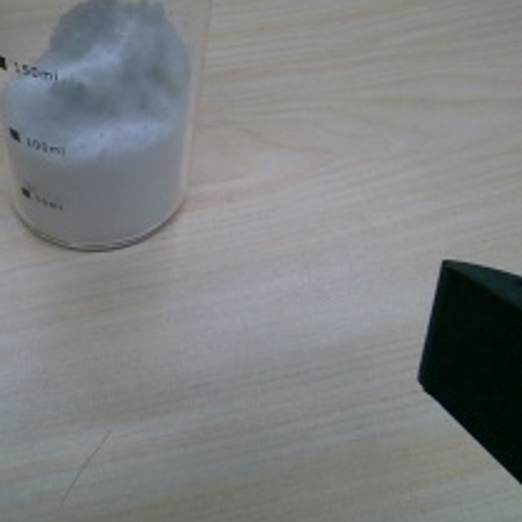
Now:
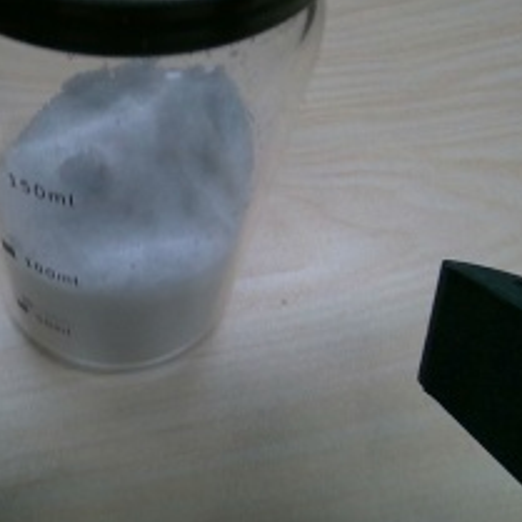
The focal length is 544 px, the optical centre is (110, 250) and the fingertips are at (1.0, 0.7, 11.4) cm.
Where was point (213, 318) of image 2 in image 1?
[171, 207]
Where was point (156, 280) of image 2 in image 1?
[120, 150]
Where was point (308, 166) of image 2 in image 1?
[250, 105]
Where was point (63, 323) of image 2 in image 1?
[56, 199]
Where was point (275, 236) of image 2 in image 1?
[223, 155]
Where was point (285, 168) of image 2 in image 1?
[232, 109]
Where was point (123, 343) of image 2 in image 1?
[101, 214]
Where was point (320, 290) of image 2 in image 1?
[260, 190]
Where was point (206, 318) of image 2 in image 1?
[164, 203]
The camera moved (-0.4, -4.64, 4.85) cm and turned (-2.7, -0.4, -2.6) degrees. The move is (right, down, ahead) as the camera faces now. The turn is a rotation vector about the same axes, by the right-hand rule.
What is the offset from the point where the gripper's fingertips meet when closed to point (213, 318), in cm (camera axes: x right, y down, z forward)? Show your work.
Match in image 1: (171, 207)
Lens distortion: small
Without the rotation = (171, 207) rotated by (2.7, 0.4, 2.6) degrees = (178, 184)
Parallax in y = 184 - 318 = -134 px
Pixels from centre = 184 - 250 = -66 px
Depth = (focal length * move down - pixels from centre * move ahead) / parallax = (544 * (-4.64) - (-66) * 4.85) / (-134) = (-2524.16 - (-320.1)) / (-134) = -2204.06 / (-134) = 16.4 cm
Right of the camera = (x - centre x) * depth / focal length = (213 - 110) * 16.4 / 544 = 3.1 cm
Down from the camera = (y - centre y) * depth / focal length = (318 - 250) * 16.4 / 544 = 2.0 cm
From the fingertips = (right, down, depth) - fingertips = (3.1, 2.0, 16.4) - (1.0, 0.7, 11.4) = (2.1, 1.3, 5.0) cm
Between the fingers? no
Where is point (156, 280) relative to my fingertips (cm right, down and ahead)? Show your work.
Match in image 1: (120, 150)
Lens distortion: small
Without the rotation = (120, 150) rotated by (2.7, 0.4, 2.6) degrees = (129, 124)
Parallax in y = 124 - 280 = -156 px
Pixels from centre = 124 - 250 = -126 px
Depth = (focal length * move down - pixels from centre * move ahead) / parallax = (544 * (-4.64) - (-126) * 4.85) / (-156) = (-2524.16 - (-611.1)) / (-156) = -1913.06 / (-156) = 12.3 cm
Right of the camera = (x - centre x) * depth / focal length = (156 - 110) * 12.3 / 544 = 1.0 cm
Down from the camera = (y - centre y) * depth / focal length = (280 - 250) * 12.3 / 544 = 0.7 cm
From the fingertips = (right, down, depth) - fingertips = (1.0, 0.7, 12.3) - (1.0, 0.7, 11.4) = (0.0, 0.0, 0.9) cm
Between the fingers? maybe
